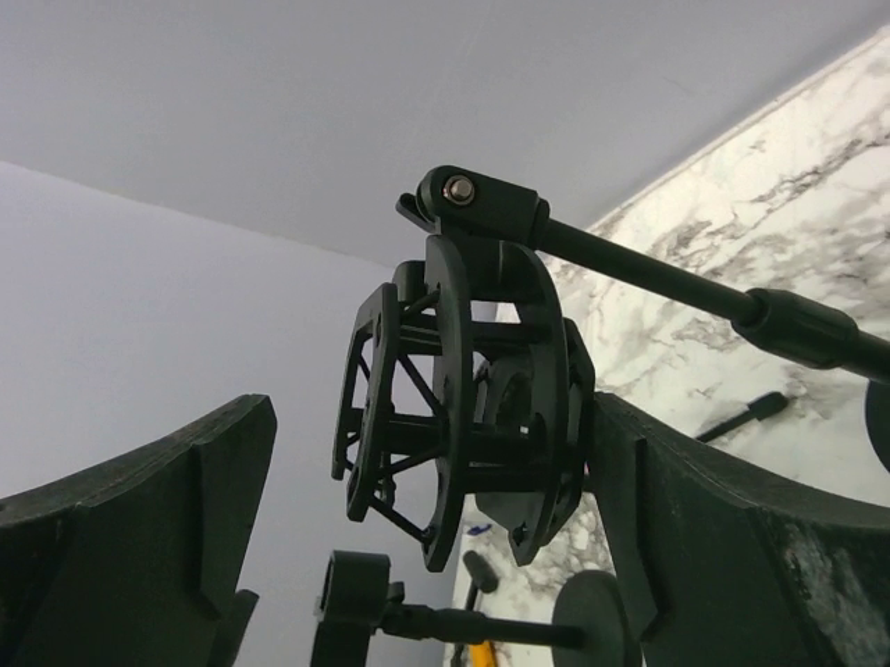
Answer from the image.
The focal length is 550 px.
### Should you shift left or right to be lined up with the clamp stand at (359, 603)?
Left

